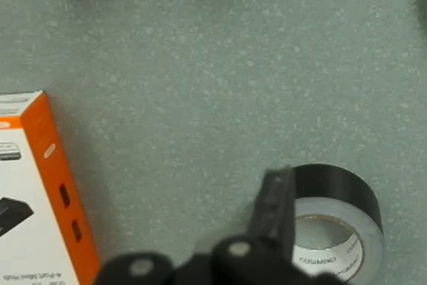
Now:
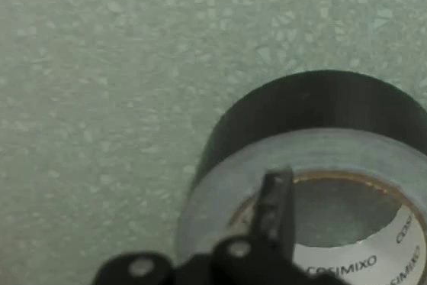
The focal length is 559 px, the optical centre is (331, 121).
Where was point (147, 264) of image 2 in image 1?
on the gripper
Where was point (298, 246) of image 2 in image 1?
[296, 247]
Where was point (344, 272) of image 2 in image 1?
[319, 265]
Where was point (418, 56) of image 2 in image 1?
[373, 166]
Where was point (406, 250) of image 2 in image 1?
[351, 256]
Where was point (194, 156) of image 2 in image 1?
[255, 193]
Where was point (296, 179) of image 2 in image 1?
[311, 216]
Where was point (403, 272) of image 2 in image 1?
[348, 267]
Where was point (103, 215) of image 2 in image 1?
[199, 213]
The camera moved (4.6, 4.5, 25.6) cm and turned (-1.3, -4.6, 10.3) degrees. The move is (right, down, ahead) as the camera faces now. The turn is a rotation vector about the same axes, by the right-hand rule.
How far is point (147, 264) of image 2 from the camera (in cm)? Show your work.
Match in image 1: it moves with the camera, so can't triangulate
Estimated depth ≈ 10.8 cm
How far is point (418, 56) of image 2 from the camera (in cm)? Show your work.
Match in image 1: (373, 166)
Lens distortion: small
With the camera's turn undone = (373, 166) rotated by (1.3, 4.6, -10.3) degrees = (424, 141)
Shift in y = 141 − 56 = 85 px
Pixels from centre = 141 − 121 = 20 px
Depth = (focal length × move down − pixels from centre × move ahead) / shift = (559 × 4.5 − 20 × 25.6) / 85 = (2515.5 − 512) / 85 = 2003.5 / 85 = 23.6 cm
